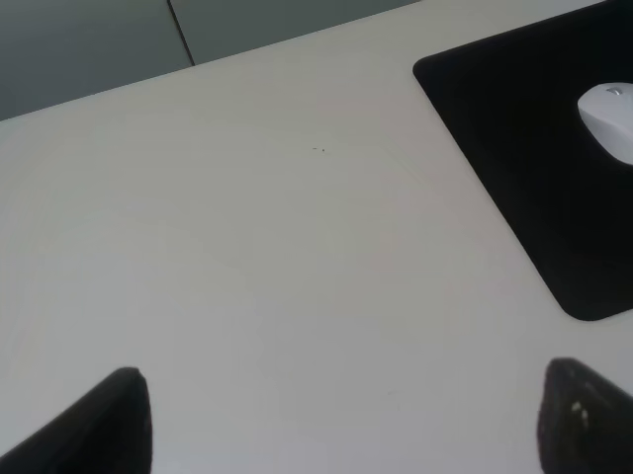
[request] how much further forward from fingertips to the mouse
Give it in inches.
[reply] 14.3in from the fingertips.
[request] How far does the mouse sit to either side of the jaws in inches?
[reply] Maybe 8.8in right.
